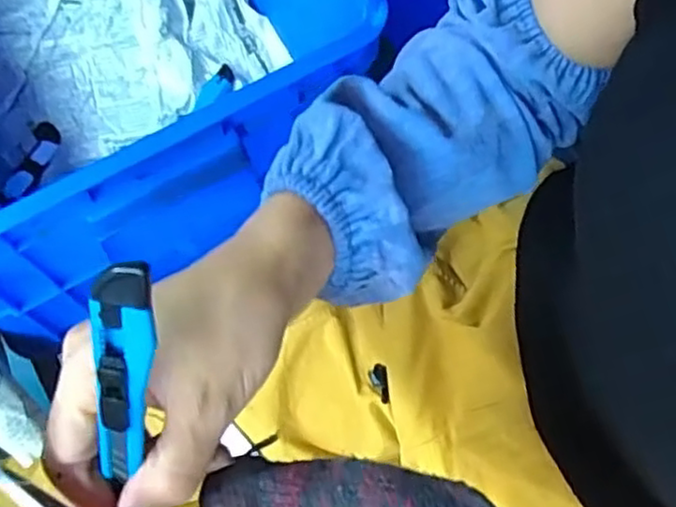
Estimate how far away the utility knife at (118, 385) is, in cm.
21.7
